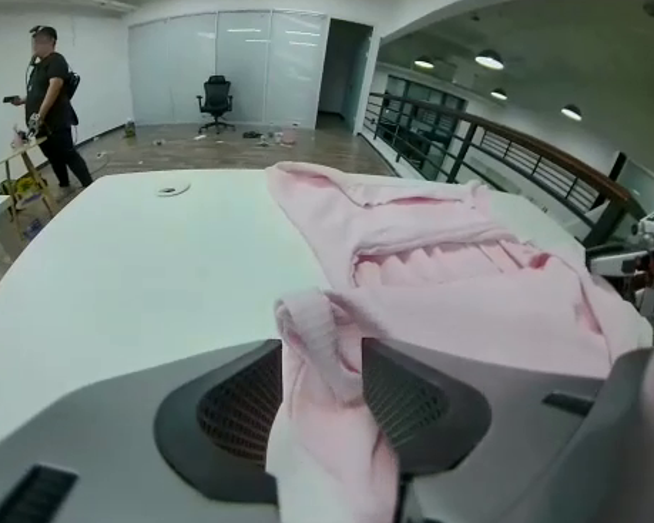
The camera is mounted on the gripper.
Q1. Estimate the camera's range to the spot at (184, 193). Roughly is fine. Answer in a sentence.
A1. From where the picture was taken, the spot at (184, 193) is about 1 ft away.

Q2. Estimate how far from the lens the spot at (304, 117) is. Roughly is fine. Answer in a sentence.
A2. The depth of the spot at (304, 117) is 13 ft.

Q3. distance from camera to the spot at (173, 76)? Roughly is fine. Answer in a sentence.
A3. The depth of the spot at (173, 76) is 10 ft.

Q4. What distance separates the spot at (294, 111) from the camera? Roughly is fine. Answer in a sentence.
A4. From the lens, the spot at (294, 111) is about 13 ft away.

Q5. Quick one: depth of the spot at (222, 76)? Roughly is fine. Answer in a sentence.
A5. The distance between the lens and the spot at (222, 76) is 10 ft.

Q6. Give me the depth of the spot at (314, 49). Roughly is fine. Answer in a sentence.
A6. The spot at (314, 49) lies at roughly 10 ft from the camera.

